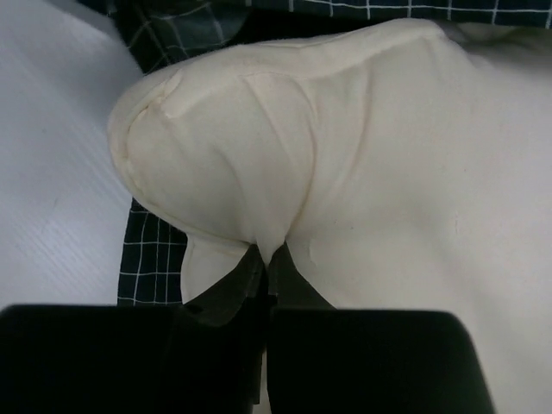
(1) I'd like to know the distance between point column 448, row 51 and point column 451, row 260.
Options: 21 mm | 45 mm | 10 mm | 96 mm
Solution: 96 mm
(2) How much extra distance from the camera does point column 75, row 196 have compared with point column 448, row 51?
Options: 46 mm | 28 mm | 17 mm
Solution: 28 mm
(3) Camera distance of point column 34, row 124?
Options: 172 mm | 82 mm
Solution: 172 mm
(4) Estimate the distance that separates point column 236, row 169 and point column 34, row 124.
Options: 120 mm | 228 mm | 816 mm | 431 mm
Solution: 120 mm
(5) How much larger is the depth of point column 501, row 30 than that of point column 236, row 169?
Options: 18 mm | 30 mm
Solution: 30 mm
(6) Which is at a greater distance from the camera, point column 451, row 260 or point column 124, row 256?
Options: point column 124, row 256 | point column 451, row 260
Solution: point column 124, row 256
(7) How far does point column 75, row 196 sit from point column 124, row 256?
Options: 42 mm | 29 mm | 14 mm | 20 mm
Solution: 42 mm
